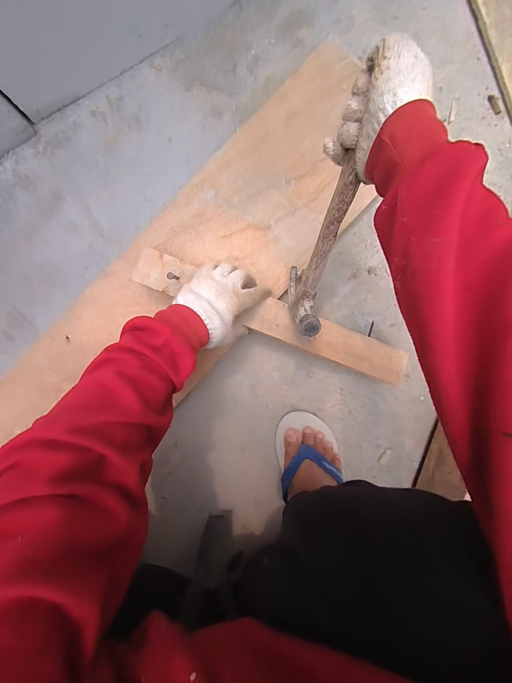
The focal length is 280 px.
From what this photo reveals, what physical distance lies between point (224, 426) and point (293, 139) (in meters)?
0.50

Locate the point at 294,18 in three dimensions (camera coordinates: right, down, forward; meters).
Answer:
(0.066, -0.549, 0.472)

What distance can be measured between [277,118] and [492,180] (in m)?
0.41

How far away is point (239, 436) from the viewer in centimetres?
49.9

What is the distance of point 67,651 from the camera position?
0.468 feet

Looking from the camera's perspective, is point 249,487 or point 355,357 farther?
point 249,487

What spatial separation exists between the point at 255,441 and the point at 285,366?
144 millimetres

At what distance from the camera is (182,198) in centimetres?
45.0

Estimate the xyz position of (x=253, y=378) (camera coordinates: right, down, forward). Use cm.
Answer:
(-0.4, 6.5, 48.5)

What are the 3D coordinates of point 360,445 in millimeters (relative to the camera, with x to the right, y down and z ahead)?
(189, 189, 503)

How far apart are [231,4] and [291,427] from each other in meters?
0.71

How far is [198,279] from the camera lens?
0.38m

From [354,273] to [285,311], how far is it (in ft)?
0.51

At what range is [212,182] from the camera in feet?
1.48

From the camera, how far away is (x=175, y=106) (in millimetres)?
468

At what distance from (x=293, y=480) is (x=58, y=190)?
0.62 metres

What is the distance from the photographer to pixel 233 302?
370 millimetres

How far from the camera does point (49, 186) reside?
47.1cm

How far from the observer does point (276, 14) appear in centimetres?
47.0
